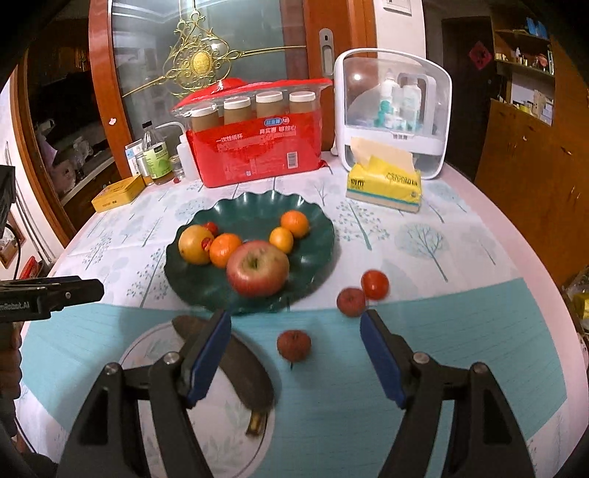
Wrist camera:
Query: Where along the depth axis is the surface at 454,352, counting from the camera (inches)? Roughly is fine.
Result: 7
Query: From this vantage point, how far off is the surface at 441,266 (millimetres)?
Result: 264
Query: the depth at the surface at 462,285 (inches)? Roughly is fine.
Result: 9
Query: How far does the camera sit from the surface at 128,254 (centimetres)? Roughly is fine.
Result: 34
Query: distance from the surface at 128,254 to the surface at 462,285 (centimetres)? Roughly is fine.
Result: 55
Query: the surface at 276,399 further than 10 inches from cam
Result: No
